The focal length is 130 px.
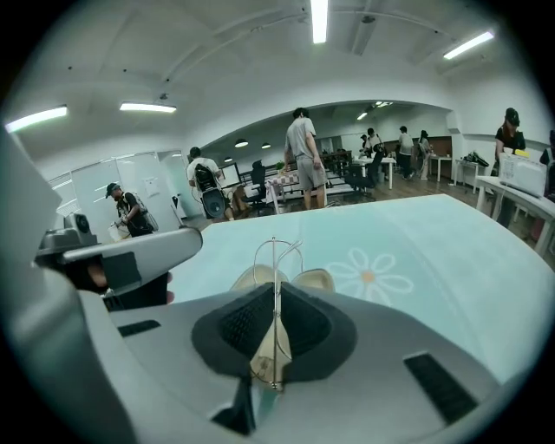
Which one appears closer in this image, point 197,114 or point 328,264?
point 328,264

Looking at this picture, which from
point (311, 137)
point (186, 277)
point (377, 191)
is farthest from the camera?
point (377, 191)

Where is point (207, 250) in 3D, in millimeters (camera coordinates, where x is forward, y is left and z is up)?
(416, 242, -105)

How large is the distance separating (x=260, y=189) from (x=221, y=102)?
102.03 inches

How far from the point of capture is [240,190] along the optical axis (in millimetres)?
2860

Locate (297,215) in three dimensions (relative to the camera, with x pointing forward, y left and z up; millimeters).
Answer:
(496, -75, 17)

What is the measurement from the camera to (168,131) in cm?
265.0

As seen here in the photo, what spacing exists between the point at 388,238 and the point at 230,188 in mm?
2767

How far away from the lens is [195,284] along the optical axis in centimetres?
27.3

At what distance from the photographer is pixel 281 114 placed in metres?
2.48

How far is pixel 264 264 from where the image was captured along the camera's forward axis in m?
0.28

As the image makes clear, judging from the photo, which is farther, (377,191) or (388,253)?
(377,191)

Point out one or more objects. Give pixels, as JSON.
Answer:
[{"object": "thin-framed glasses", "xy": [277, 254]}]

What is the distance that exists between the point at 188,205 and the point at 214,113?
2.98 metres

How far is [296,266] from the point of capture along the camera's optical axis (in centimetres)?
26.6

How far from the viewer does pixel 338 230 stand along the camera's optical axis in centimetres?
34.3

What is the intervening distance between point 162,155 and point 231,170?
94.20 inches

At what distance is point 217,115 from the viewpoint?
268.1 cm
